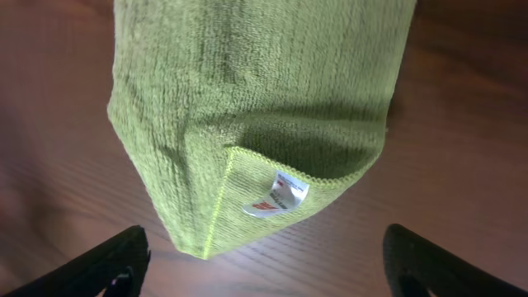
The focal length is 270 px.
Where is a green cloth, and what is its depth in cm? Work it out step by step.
Position in the image: (256, 78)
Edges: (115, 129), (384, 129)
Apparent span = 384 − 115 = 269 px
Actual span ≈ 17.5 cm
Distance from the camera = focal length × actual span ÷ apparent span = 270 × 17.5 ÷ 269 = 17.6 cm
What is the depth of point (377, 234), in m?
0.184
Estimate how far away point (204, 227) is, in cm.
19.8
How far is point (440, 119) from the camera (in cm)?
15.8
